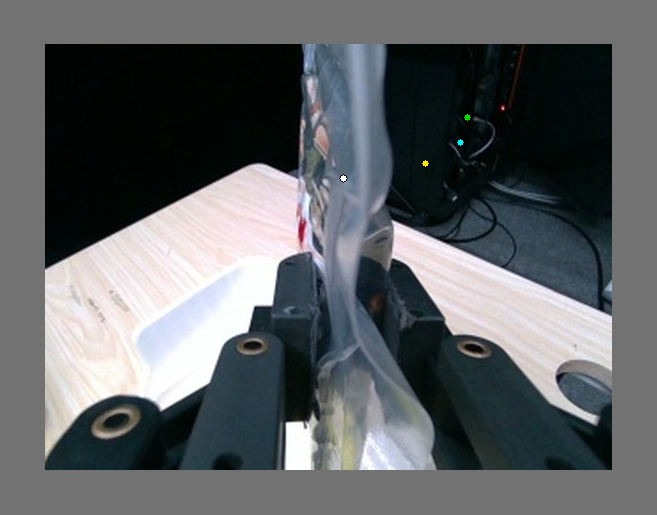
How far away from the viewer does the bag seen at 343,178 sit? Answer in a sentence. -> I'd estimate 3.2 in.
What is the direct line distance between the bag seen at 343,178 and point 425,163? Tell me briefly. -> Straight line: 55.3 in.
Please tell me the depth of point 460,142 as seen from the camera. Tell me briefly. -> Approximately 57.6 in.
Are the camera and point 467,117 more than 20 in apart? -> yes
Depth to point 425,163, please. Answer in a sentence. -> The camera is 55.3 in from point 425,163.
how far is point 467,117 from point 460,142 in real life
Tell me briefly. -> About 3.8 in, straight-line.
